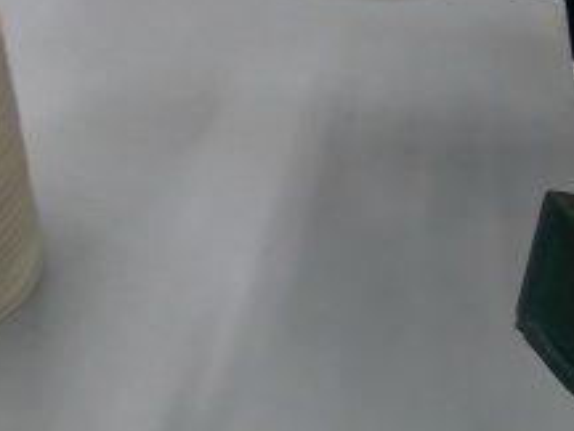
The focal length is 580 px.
Operator: At what distance from the camera does point (354, 46) appear?
Robot: 35.1 centimetres, roughly.
Operator: Depth check: which is nearer the camera, point (503, 51) or point (83, 389)?
Robot: Looks like point (83, 389).
Operator: Of point (381, 158) and point (567, 78), which lies nearer to the camera?
Robot: Point (381, 158) is nearer the lens.
Operator: How far from point (567, 78) is point (354, 46)?
Robot: It's about 13.0 centimetres.
Operator: Please tell me the depth of point (33, 381) as seen from the camera.
Robot: Around 18.2 centimetres.
Operator: Roughly how far is point (83, 389) from point (33, 381) in the actual scene?
Robot: 1.7 centimetres
Operator: How far back from the lens is point (378, 243)?
Robot: Estimated at 25.5 centimetres.
